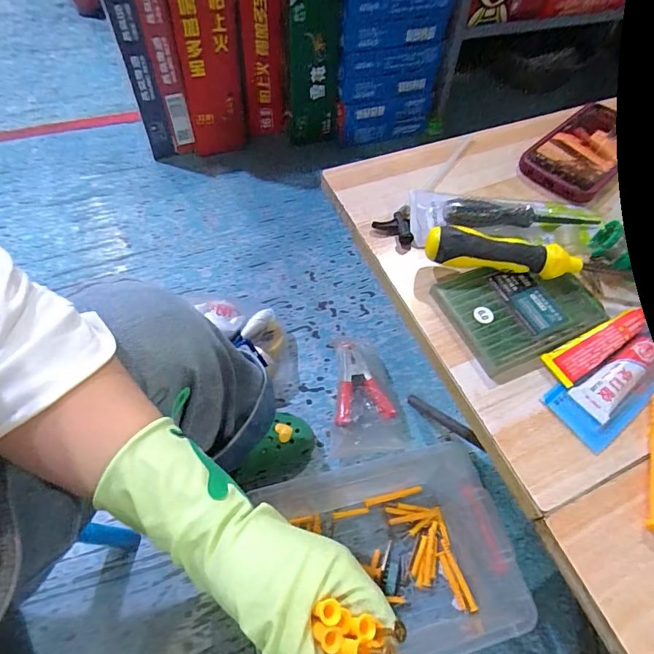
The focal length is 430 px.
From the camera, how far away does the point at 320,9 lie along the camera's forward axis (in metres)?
0.879

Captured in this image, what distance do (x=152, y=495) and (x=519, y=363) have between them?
10.27 inches

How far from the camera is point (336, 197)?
0.410m

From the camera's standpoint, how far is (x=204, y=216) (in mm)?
1048

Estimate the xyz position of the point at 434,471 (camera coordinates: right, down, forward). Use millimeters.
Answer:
(179, 240, 720)

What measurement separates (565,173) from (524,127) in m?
0.084

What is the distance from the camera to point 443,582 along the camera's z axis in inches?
25.57

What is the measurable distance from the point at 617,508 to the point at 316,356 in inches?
24.42

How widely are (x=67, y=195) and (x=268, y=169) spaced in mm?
519

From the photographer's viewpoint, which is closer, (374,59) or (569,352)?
(569,352)

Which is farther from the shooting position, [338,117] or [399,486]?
[338,117]

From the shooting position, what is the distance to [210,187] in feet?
3.592

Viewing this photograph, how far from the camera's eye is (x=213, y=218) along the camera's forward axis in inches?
41.14

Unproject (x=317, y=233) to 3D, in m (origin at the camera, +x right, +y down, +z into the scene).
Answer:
(-0.024, -0.225, 1.038)

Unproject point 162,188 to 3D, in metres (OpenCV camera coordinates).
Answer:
(-0.415, -0.348, 1.091)

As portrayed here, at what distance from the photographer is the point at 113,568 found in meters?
0.641

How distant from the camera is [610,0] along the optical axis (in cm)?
110.2

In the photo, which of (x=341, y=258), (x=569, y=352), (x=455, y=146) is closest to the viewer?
(x=569, y=352)

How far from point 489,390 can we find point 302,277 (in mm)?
688

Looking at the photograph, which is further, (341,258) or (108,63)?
(108,63)

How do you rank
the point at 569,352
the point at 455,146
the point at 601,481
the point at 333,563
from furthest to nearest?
the point at 455,146, the point at 569,352, the point at 601,481, the point at 333,563

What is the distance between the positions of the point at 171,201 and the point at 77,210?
21.8 centimetres

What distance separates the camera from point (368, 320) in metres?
0.910
